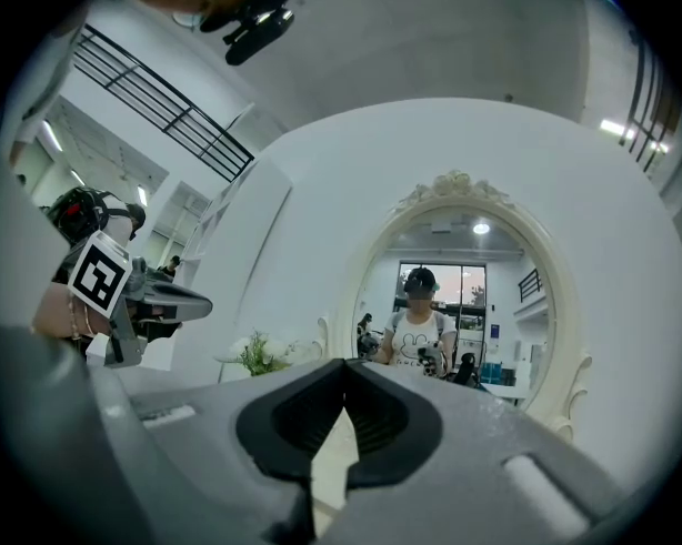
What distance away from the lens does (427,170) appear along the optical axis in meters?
0.494

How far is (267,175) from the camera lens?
851 mm

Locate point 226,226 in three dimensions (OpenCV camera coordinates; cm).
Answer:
(-54.5, -21.6, 69.2)

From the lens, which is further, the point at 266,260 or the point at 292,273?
the point at 266,260

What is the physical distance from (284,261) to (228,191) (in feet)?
2.963

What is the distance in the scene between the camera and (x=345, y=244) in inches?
21.68

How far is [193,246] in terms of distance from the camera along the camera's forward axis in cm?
99.7

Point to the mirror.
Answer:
(467, 300)

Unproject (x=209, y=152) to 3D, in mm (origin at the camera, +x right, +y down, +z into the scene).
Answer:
(-2544, -2310, 2321)

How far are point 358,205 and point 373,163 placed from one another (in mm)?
261

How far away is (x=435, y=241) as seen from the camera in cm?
41.7

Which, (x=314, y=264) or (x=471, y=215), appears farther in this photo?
(x=314, y=264)

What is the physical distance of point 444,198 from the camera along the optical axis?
0.386 m

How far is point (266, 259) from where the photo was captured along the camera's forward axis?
31.30 inches

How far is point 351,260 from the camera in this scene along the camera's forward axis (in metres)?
0.469

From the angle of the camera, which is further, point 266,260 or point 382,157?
point 266,260

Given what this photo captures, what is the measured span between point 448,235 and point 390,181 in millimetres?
309

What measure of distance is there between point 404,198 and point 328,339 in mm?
440
